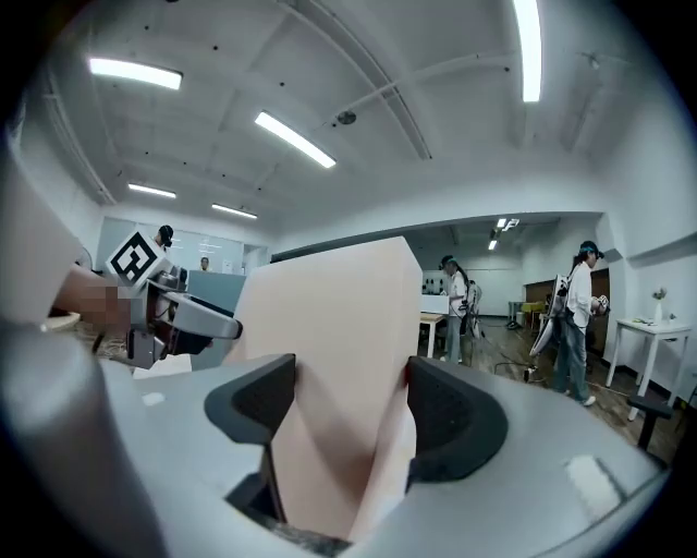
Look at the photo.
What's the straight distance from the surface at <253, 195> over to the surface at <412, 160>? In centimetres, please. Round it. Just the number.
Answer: 422
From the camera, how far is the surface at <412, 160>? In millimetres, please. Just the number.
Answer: 2544
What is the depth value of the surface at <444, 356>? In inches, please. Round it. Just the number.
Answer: 89
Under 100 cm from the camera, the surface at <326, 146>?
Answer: No.
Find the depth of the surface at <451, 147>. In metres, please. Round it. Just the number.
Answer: 2.10
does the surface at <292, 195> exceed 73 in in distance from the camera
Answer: Yes.
